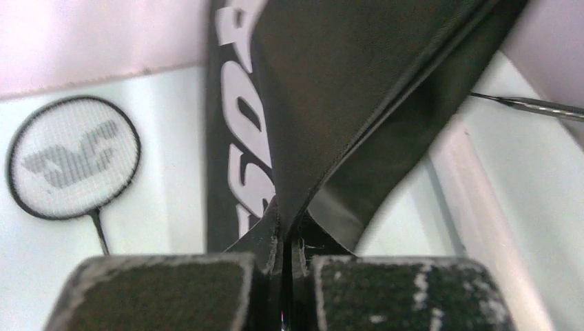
### Report the depth value at the surface at <541, 155>.
about 21.1 inches

### Range to the surface at <540, 178>?
about 20.2 inches

### Depth to the surface at <445, 252>, please.
about 17.7 inches

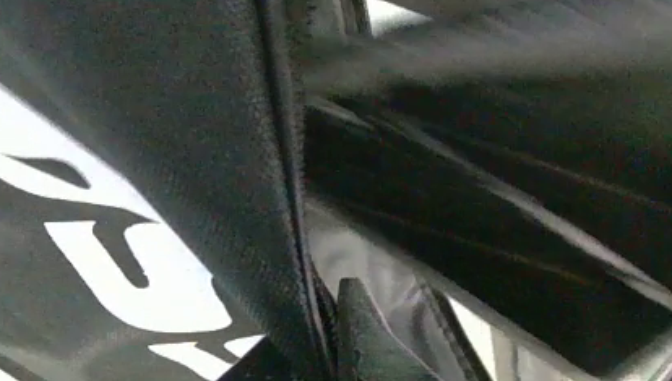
### Report the depth value at the surface at <521, 312>.
about 4.5 inches

### Range to the surface at <307, 376>?
about 3.5 inches

### Depth to the surface at <495, 286>, please.
about 4.5 inches

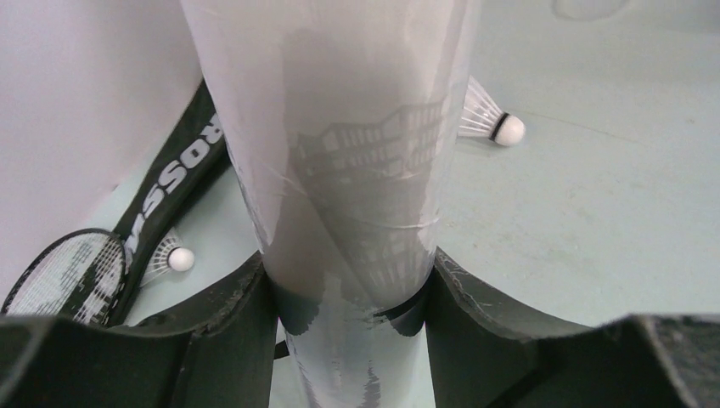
### Report the depth value at the surface at <667, 64>.
about 11.8 inches

### Range to the surface at <109, 297>?
about 17.2 inches

### Depth to the surface at <434, 164>, please.
about 3.2 inches

